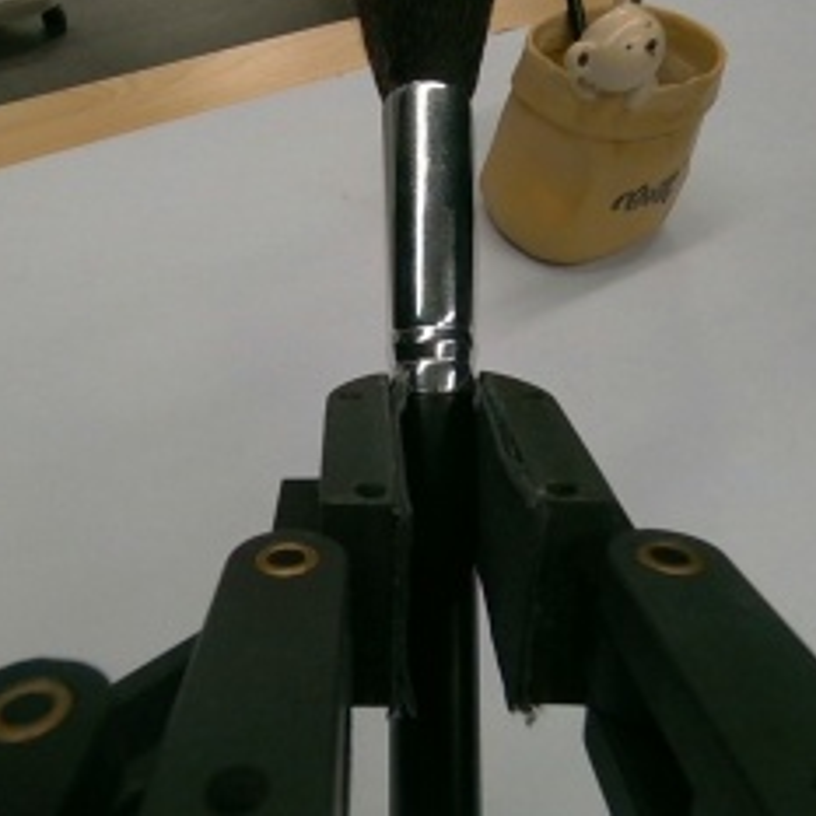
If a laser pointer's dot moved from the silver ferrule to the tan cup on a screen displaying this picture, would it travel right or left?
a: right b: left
a: right
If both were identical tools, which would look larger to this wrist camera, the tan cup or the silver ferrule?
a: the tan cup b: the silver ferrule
b: the silver ferrule
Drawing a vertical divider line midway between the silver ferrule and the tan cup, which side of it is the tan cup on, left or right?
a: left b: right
b: right
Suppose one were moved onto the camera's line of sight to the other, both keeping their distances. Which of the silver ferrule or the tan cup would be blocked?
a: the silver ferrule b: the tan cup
b: the tan cup
